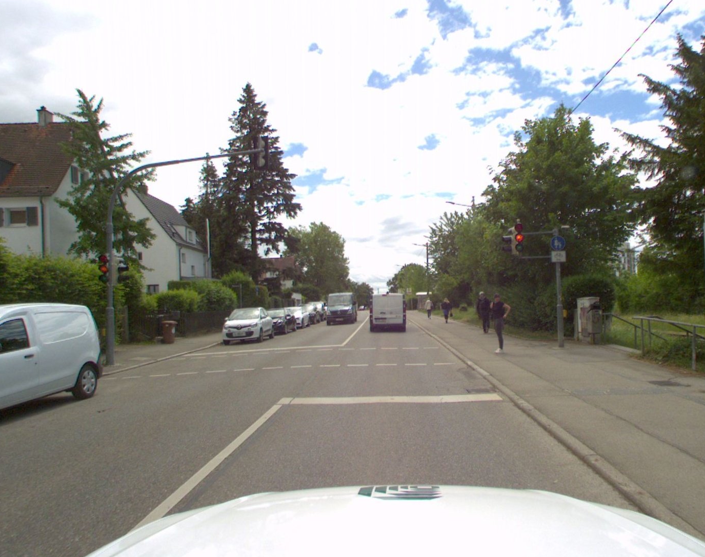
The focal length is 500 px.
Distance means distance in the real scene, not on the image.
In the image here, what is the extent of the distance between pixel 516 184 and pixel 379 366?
427 inches

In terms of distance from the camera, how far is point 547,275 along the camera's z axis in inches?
725

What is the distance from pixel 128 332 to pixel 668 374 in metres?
19.6

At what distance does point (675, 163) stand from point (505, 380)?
19.7ft

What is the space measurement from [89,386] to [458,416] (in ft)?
23.3

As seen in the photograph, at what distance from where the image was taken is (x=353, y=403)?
7.50m

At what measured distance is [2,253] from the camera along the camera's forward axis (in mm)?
12830

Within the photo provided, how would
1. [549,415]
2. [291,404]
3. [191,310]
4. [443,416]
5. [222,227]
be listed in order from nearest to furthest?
[549,415]
[443,416]
[291,404]
[191,310]
[222,227]

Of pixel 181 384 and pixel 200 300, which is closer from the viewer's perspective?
pixel 181 384

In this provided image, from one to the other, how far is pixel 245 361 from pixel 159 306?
1187 centimetres

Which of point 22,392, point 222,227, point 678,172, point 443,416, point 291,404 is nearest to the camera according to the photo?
point 443,416

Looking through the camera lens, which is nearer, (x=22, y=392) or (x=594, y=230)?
(x=22, y=392)

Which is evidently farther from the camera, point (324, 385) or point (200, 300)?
point (200, 300)

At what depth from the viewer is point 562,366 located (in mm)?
10149

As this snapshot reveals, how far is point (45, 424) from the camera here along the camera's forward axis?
24.4 ft

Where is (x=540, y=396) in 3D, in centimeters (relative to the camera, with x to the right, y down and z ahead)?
(287, 177, 729)

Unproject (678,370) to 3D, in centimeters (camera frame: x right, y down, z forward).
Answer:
(616, 171, 884)

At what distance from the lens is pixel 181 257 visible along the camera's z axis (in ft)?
151

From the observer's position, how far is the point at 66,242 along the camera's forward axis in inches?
1046

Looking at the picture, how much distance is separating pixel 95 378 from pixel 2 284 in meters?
4.95

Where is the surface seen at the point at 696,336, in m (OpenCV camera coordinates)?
(7.40, 1.22, 10.04)

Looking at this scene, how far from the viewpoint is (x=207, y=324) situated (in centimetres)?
2756

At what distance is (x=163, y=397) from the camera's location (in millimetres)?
9050
